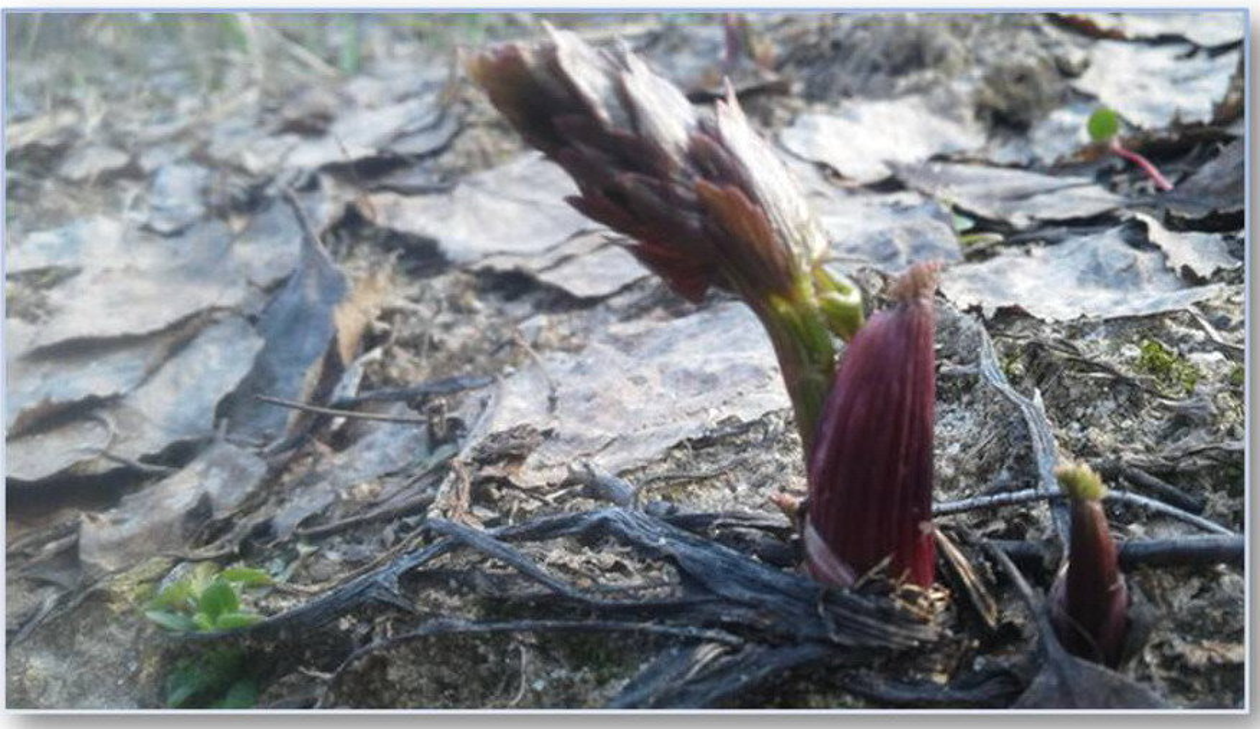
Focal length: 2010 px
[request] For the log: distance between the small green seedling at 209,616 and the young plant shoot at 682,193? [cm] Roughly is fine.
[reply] 10
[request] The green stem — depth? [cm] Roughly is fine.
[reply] 25
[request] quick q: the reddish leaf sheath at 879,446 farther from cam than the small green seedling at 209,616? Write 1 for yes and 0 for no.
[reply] 0
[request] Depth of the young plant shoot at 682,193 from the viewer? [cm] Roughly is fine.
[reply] 24
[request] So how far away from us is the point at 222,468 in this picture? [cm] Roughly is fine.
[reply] 34
